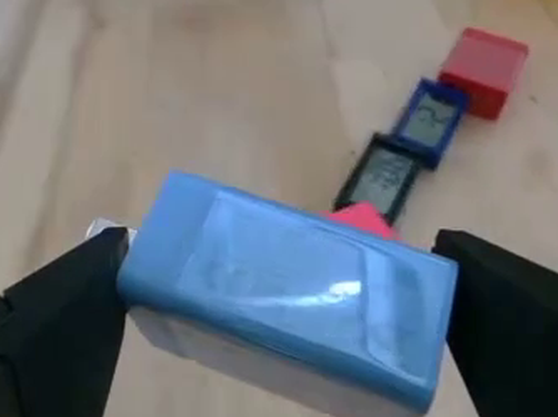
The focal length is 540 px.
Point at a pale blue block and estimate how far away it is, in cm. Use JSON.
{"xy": [281, 289], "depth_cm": 8.8}
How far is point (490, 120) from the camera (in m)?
0.357
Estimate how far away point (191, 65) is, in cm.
40.8
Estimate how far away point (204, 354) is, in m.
0.103
